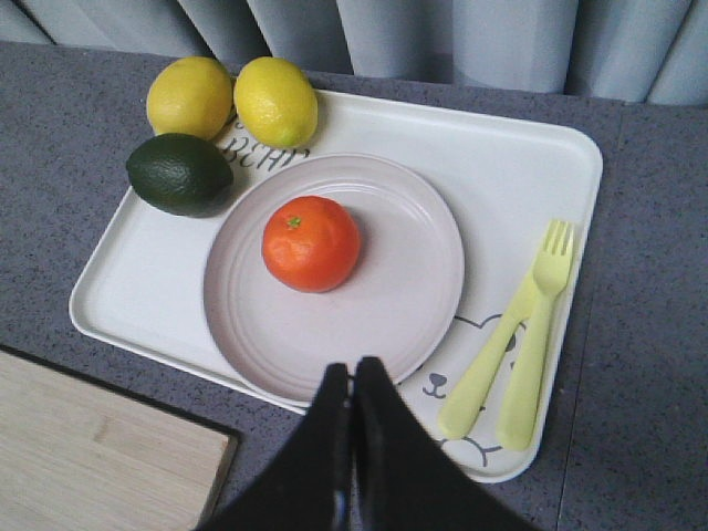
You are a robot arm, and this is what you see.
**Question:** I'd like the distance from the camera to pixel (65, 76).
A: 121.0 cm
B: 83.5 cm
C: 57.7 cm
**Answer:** C: 57.7 cm

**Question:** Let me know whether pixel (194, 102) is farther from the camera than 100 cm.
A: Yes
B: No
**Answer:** B: No

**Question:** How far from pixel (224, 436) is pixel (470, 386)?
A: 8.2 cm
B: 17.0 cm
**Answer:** B: 17.0 cm

